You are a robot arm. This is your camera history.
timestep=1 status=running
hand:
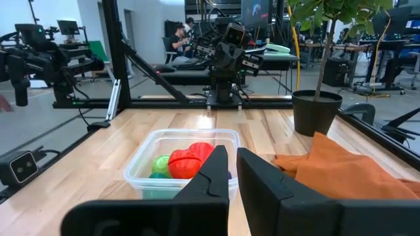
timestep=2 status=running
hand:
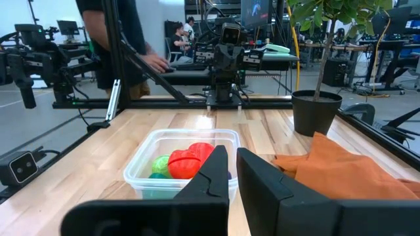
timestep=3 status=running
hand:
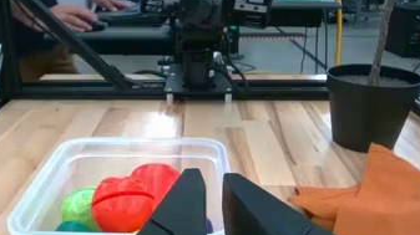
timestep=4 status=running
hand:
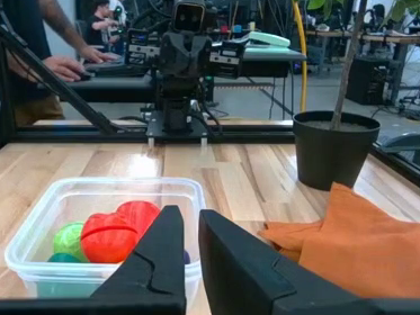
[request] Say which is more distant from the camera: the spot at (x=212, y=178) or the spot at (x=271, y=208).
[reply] It would be the spot at (x=212, y=178).
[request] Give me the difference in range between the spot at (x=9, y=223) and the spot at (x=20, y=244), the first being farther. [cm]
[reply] The spot at (x=9, y=223) is 15.1 cm farther back.
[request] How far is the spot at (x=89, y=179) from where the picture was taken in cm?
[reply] The spot at (x=89, y=179) sits about 40.8 cm away.
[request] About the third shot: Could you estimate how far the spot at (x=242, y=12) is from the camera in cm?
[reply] The spot at (x=242, y=12) sits about 59.8 cm away.
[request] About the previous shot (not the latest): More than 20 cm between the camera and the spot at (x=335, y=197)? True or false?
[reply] True.
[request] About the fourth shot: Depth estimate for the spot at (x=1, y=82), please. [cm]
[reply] I'd estimate 68.6 cm.
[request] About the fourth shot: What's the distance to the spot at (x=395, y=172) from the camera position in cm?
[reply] Somewhere near 66.3 cm.
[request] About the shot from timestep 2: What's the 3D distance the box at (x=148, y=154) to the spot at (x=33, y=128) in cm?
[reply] Just about 310.2 cm.
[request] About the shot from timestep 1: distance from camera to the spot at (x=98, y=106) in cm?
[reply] Roughly 79.3 cm from the viewpoint.
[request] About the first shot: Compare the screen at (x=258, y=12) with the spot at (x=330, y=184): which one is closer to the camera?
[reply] the spot at (x=330, y=184)
